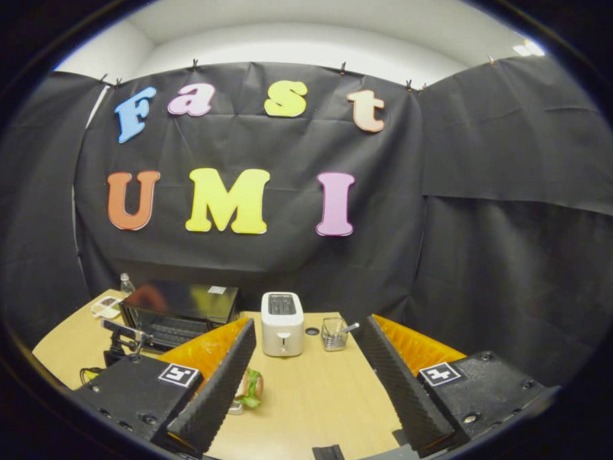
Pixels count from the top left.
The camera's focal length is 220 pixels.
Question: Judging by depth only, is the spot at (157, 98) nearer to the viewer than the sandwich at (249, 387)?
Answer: No.

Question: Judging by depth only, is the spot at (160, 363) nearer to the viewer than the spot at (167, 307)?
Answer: Yes.

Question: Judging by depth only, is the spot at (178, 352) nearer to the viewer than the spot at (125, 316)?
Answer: Yes.

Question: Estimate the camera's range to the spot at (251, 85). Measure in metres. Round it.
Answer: ~0.81 m.

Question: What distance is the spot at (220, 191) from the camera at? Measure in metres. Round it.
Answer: ~0.86 m.

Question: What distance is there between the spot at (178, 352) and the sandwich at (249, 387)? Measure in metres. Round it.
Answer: ~0.40 m.

